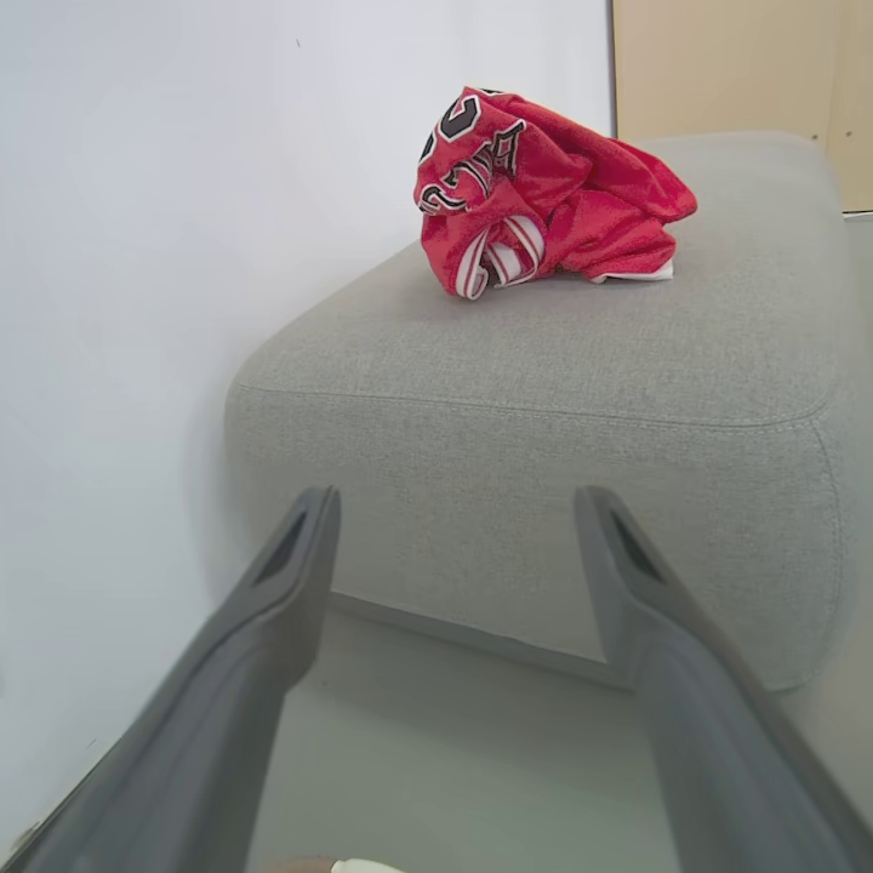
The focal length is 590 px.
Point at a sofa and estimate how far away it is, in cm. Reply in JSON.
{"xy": [569, 400], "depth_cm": 39.4}
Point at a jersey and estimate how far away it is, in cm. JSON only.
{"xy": [542, 195], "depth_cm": 45.7}
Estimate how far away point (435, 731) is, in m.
0.560
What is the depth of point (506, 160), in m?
0.430
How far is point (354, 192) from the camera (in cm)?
75.2
